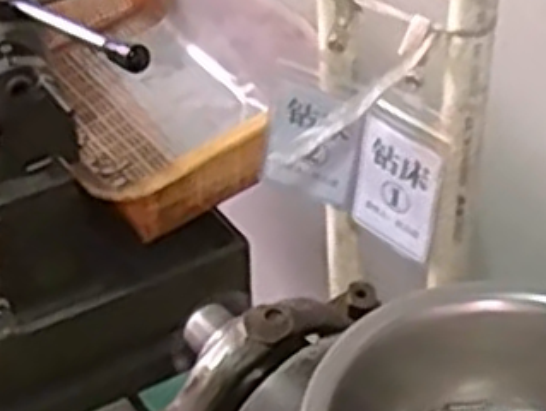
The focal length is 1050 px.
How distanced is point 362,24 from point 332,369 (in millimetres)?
275

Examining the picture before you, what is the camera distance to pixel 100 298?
926 millimetres

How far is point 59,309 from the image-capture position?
0.91m

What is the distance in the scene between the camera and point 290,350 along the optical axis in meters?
0.52

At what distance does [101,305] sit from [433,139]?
1.314ft

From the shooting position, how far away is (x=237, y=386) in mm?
522

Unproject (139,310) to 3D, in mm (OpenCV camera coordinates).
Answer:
(-121, 95, 937)

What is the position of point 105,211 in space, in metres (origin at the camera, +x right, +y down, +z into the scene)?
(-0.147, 0.005, 0.905)

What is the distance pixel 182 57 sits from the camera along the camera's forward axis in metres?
1.19

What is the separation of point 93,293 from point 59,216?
0.289 feet

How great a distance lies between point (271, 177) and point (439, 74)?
163 millimetres

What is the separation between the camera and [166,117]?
1134 mm

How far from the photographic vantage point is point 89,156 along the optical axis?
107.5cm

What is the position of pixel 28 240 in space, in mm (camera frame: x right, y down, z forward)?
(-208, 30, 875)

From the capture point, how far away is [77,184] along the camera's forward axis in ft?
2.90

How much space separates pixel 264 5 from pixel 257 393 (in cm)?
65.2

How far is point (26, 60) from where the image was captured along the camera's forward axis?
80.1 cm
